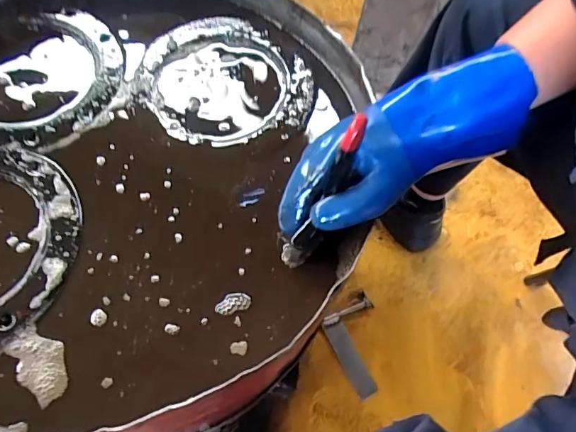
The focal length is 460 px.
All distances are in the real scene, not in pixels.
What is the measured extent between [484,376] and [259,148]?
1.770ft

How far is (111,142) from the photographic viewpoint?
0.507m

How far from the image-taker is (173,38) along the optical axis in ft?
1.873

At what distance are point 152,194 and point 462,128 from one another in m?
0.306

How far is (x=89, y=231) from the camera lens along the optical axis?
1.489 feet

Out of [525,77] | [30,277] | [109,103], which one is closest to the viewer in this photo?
[525,77]

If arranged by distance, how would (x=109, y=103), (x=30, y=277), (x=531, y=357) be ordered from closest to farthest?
(x=30, y=277) → (x=109, y=103) → (x=531, y=357)

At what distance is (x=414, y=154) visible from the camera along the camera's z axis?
0.394 metres

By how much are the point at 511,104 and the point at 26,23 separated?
58.4 centimetres

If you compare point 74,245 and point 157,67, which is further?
point 157,67

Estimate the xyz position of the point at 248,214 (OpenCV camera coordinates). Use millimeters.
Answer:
(-41, -1, 469)

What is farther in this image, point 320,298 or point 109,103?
point 109,103

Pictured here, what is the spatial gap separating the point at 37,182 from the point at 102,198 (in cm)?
7.1

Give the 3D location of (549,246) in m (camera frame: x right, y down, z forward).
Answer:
(0.272, 0.032, 0.486)

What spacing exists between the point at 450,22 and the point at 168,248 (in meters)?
0.380

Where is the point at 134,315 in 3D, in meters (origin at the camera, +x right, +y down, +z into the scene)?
(-0.141, 0.091, 0.415)

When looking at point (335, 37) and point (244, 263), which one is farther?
point (335, 37)

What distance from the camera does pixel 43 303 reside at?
41.4 cm

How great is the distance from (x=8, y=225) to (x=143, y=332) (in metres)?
0.184

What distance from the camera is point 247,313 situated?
0.423 metres

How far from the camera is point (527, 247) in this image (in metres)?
0.850

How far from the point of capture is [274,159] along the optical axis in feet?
1.643

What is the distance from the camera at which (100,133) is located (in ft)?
1.682
